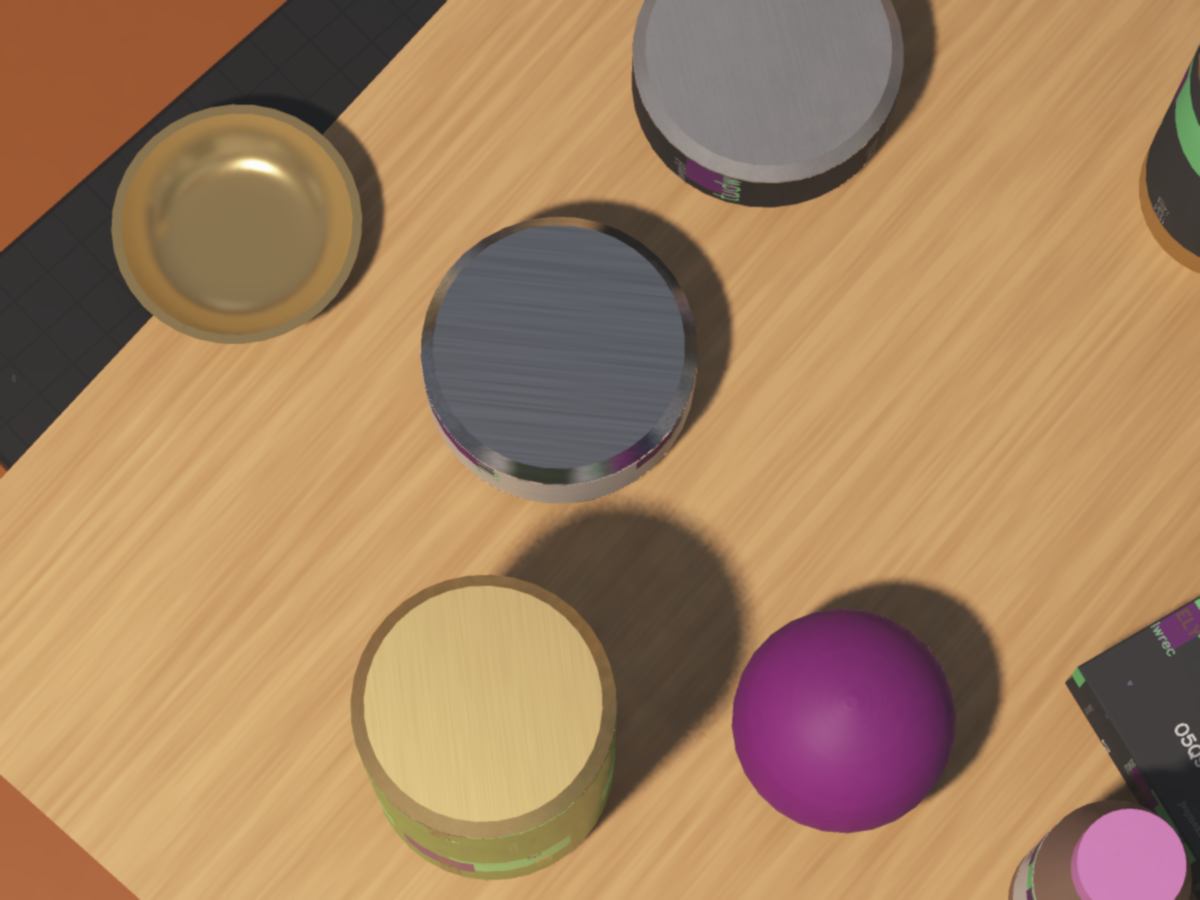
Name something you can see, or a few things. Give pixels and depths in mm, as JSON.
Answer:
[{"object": "can", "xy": [559, 359], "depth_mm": 1074}, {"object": "ball", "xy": [843, 720], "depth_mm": 1017}]

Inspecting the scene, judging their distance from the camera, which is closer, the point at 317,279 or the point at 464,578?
the point at 464,578

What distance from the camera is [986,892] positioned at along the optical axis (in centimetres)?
107.1

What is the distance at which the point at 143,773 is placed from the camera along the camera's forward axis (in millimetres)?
1079

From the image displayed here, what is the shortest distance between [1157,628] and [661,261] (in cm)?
18.8

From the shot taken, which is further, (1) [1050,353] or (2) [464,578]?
(1) [1050,353]

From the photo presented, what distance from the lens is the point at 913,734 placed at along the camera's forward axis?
1.022 meters

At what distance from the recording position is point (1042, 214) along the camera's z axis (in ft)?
3.680

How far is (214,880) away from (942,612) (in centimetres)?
23.8

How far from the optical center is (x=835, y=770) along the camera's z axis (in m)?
1.019

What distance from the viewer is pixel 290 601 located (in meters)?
1.092

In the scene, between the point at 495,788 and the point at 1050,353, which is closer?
the point at 495,788

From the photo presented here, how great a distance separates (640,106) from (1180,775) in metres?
0.266

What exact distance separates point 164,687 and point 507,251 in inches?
6.73

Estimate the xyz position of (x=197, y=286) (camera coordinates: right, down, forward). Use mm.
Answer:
(-127, -52, 1111)

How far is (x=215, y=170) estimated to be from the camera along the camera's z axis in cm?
111.9

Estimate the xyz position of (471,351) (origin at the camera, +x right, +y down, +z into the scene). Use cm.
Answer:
(-3.9, -3.0, 107.4)

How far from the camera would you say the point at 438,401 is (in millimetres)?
1073
